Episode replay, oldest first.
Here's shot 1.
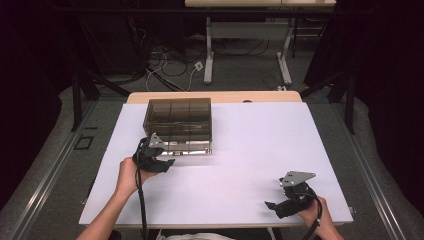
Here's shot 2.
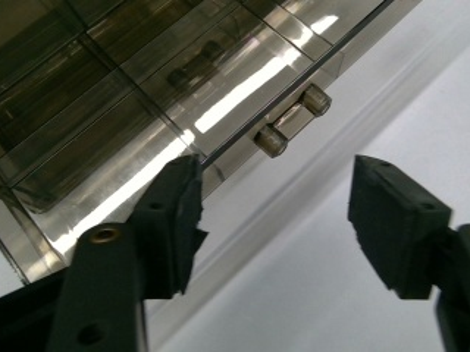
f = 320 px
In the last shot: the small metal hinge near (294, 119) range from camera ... 12.9 cm
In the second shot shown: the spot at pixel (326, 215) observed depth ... 16.1 cm
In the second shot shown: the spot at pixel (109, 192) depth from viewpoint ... 18.4 cm
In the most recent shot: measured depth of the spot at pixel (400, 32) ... 19.1 cm
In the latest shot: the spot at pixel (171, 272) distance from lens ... 7.8 cm
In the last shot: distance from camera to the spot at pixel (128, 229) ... 7.4 cm
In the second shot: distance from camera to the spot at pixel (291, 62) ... 19.5 cm
